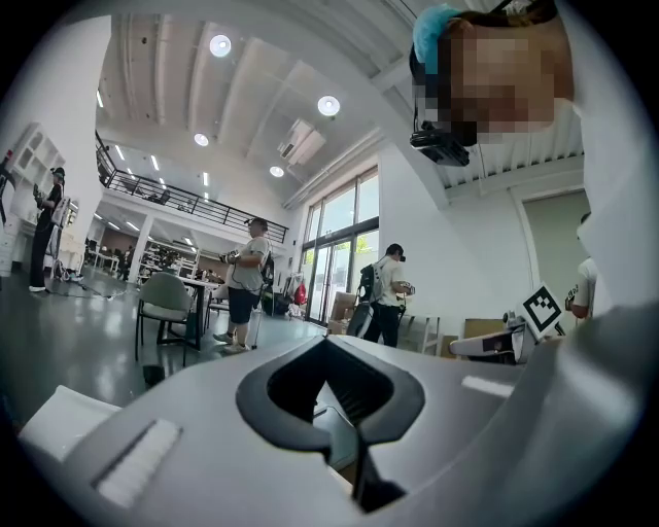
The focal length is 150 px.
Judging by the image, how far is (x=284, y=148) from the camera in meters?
4.02

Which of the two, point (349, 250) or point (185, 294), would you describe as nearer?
point (185, 294)

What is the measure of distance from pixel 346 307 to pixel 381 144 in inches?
166.29

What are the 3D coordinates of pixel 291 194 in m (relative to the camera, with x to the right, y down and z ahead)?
(-1.545, -3.159, 7.021)

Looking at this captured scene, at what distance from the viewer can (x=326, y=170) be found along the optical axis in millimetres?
4704

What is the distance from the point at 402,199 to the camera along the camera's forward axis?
2764 mm

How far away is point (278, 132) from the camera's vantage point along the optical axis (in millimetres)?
4425

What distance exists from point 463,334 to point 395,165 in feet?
11.36

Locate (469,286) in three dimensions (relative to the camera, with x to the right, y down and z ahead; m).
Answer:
(1.914, 0.349, 1.626)

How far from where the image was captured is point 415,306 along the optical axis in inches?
84.49

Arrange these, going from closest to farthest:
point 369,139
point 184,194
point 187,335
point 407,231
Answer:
point 187,335 → point 407,231 → point 369,139 → point 184,194

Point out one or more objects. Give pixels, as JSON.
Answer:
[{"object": "grey chair", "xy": [165, 299]}, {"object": "glossy grey floor", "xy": [72, 341]}]

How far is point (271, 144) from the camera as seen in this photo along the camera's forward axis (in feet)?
16.17

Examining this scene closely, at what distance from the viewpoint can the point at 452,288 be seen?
1794mm

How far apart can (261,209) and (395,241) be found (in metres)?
5.71

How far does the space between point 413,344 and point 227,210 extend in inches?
274.07

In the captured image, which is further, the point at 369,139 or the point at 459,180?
the point at 369,139

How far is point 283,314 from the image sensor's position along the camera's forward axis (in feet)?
16.47
